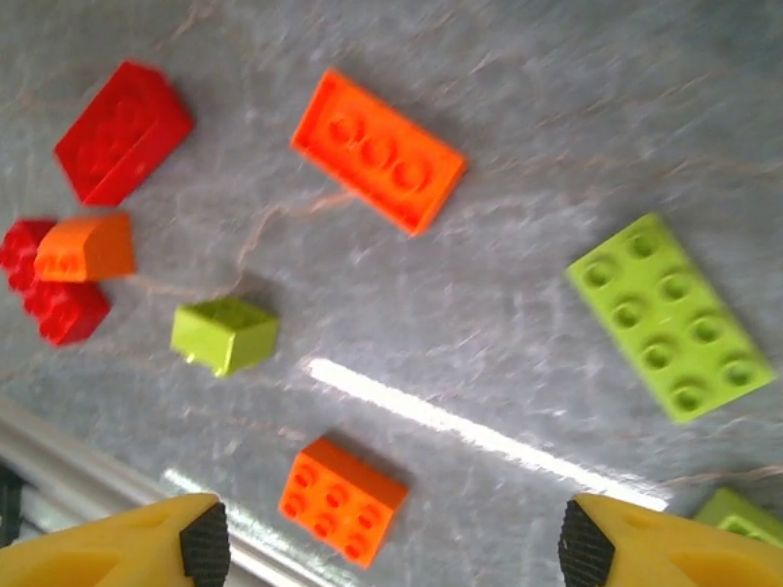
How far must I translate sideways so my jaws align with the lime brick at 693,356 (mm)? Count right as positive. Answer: 95
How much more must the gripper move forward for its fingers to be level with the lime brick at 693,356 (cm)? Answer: 7.5
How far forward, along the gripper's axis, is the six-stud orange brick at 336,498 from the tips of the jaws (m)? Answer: 0.096
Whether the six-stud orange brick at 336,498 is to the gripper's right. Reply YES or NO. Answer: NO.
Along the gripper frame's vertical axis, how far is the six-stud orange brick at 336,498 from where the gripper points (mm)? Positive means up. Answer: -90
